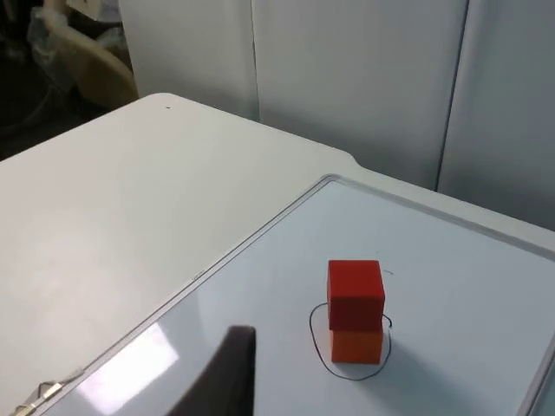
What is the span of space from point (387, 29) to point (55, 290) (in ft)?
1.95

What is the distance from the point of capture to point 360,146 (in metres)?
0.95

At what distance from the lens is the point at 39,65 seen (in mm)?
2037

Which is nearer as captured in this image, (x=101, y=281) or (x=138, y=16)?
(x=101, y=281)

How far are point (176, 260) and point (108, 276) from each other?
3.40 inches

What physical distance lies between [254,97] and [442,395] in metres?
0.72

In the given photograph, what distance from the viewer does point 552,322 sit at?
0.59 m

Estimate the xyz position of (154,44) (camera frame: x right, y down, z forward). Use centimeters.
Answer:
(-27.0, -39.6, 117.9)

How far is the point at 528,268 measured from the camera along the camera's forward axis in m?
0.66

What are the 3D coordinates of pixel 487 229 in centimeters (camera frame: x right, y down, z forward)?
(28.6, 0.8, 72.2)

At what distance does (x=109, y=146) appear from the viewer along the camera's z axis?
0.96 m

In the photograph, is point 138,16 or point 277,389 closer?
point 277,389

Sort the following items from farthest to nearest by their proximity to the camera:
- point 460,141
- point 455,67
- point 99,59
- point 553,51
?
point 99,59
point 460,141
point 455,67
point 553,51

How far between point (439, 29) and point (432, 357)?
0.46 m

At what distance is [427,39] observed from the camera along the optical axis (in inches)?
30.11

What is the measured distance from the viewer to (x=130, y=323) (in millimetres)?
612

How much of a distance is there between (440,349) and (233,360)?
1.672 ft

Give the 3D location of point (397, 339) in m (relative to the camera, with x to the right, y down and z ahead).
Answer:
(0.130, 0.126, 0.572)

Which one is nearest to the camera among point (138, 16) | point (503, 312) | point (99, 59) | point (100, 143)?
point (503, 312)

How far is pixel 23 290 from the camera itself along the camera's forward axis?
0.66 metres

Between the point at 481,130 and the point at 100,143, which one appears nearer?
the point at 481,130

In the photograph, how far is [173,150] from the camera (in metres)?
0.94

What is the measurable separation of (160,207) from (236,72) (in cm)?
39.4
